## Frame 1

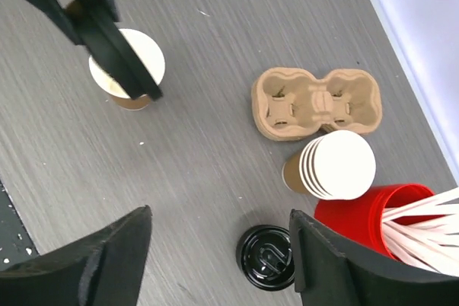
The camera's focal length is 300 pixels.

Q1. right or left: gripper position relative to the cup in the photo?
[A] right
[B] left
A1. [A]

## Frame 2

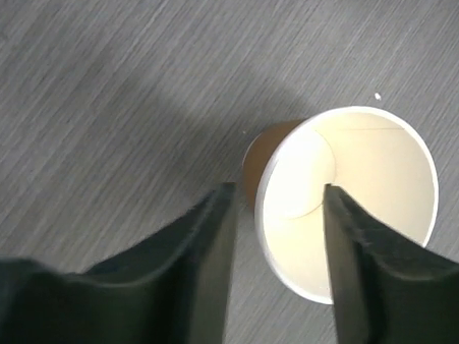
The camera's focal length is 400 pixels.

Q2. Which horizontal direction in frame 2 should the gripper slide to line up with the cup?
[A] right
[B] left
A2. [A]

